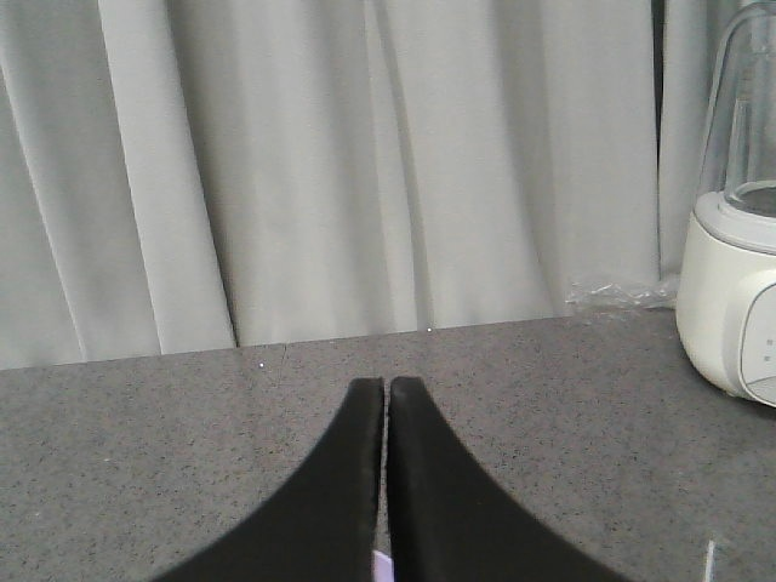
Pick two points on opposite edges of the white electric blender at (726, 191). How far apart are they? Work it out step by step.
Physical span ≈ 33.8 cm
Edges: (726, 32), (726, 389)
Span in pixels = 389 − 32 = 357 px
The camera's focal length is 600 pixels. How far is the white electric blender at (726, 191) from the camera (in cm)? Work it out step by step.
Depth = focal length × physical span / span in pixels = 600 × 33.8 / 357 = 56.8 cm
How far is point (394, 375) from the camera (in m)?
0.695
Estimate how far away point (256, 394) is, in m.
0.679
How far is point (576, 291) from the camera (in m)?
0.806
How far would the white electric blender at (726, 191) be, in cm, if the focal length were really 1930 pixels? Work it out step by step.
Depth = focal length × physical span / span in pixels = 1930 × 33.8 / 357 = 182.7 cm
